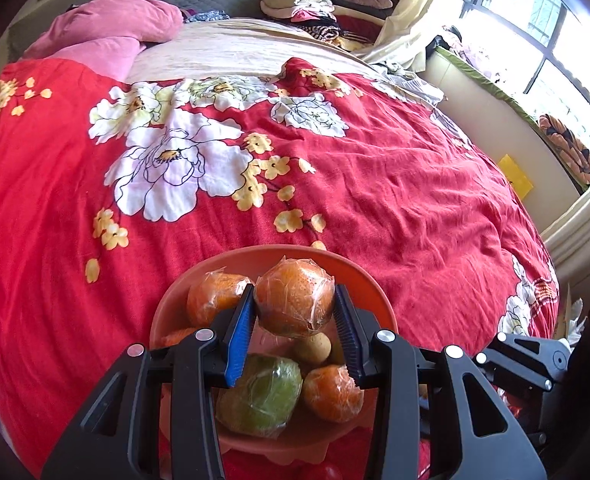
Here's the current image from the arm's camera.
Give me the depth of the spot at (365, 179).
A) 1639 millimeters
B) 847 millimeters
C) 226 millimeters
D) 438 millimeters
C) 226 millimeters

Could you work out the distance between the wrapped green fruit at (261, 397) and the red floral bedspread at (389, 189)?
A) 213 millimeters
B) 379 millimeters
A) 213 millimeters

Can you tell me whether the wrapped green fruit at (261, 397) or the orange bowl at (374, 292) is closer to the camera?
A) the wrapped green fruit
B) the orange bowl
A) the wrapped green fruit

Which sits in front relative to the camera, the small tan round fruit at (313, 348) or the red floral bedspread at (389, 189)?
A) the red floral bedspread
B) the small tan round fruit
B) the small tan round fruit

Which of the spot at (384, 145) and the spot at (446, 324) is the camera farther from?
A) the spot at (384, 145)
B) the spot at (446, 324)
A) the spot at (384, 145)

